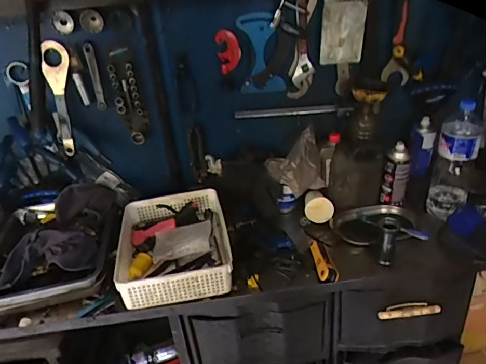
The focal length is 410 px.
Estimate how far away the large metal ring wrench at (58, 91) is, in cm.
102.3
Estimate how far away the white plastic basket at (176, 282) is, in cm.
99.2
